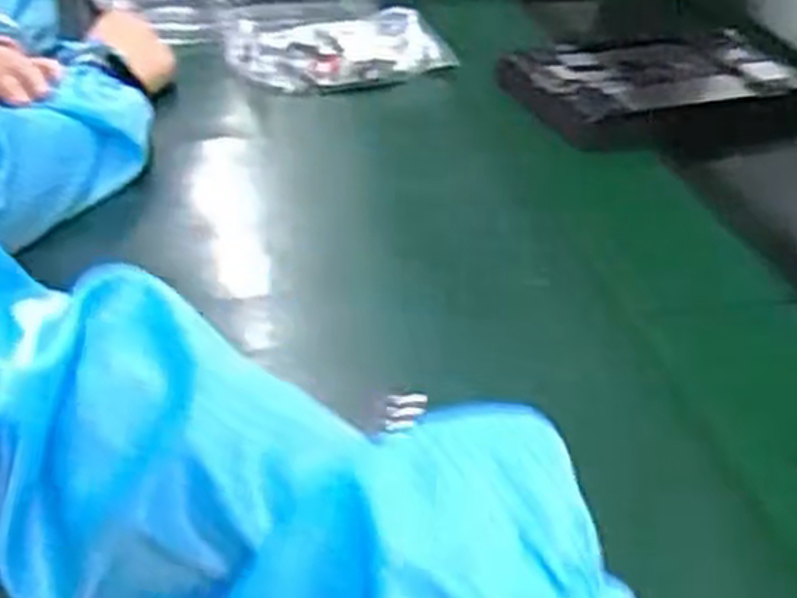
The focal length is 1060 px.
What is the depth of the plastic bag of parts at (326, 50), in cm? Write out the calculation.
Opposite edges: (227, 60), (446, 46)
Actual span ≈ 18.7 cm
Span in the image = sqrt((446 - 227)^2 + (60 - 46)^2) = 219 px
Distance = focal length * actual span / span in the image = 1060 * 18.7 / 219 = 90.5 cm
